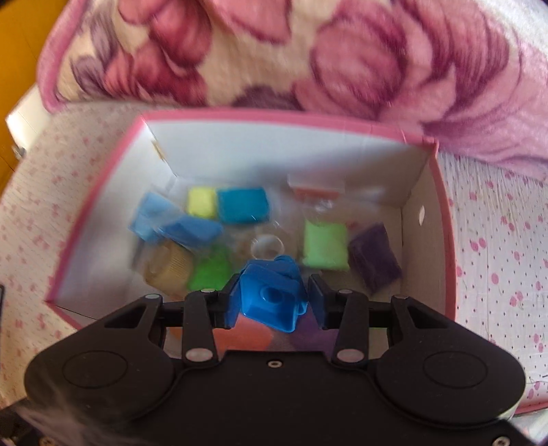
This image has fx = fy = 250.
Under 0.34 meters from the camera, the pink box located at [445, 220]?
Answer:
yep
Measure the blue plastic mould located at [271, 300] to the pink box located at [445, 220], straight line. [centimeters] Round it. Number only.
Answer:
12
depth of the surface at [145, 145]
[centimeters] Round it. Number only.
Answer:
23
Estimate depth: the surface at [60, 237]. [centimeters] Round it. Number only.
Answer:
28
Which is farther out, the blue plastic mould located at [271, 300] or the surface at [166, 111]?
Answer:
surface at [166, 111]
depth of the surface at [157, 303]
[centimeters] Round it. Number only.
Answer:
8
